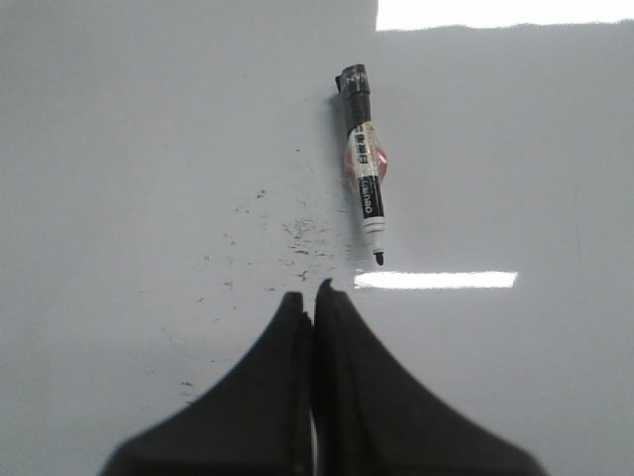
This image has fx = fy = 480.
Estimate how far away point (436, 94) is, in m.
0.357
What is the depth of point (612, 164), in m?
0.346
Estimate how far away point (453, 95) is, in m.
0.357
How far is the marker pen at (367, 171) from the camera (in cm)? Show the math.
Actual span ~ 11.7 cm
Endpoints: (343, 70), (382, 234)
Apparent span = sqrt((382 - 343)**2 + (234 - 70)**2) = 169 px
Distance from the camera = focal length * actual span / apparent span = 480 * 11.7 / 169 = 33.2 cm
